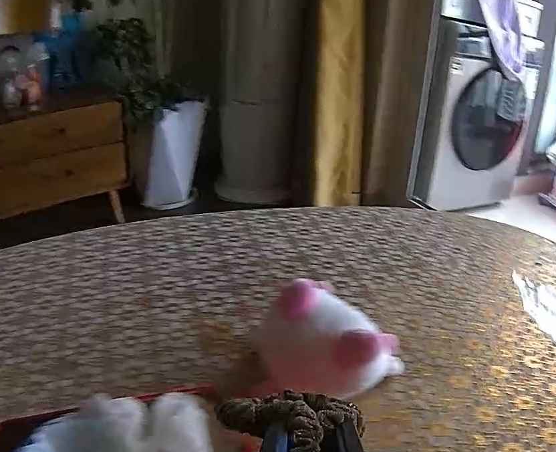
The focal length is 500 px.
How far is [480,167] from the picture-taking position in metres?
2.04

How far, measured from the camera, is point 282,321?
1.283 feet

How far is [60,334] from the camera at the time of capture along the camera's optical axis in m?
0.48

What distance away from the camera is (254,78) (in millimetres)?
1736

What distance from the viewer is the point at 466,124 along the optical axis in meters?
1.90

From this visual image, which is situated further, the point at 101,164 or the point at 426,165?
the point at 426,165

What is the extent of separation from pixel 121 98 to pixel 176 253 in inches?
45.08

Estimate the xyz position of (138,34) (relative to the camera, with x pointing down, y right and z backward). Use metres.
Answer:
(-0.699, -0.497, -1.658)

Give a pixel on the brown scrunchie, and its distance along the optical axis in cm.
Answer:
(292, 414), 14.9 cm

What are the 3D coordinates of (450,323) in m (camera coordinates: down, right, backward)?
(0.103, 0.190, -0.519)

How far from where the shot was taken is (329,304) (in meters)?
0.39

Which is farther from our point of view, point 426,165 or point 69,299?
point 426,165

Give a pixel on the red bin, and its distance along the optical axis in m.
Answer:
[8, 437], 0.285 m

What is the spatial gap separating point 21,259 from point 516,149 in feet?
6.93

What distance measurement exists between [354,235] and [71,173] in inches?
47.94

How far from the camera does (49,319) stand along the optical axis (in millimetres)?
502

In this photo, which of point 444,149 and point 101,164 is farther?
point 444,149

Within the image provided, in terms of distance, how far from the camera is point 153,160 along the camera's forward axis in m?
1.75

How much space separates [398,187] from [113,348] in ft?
4.97
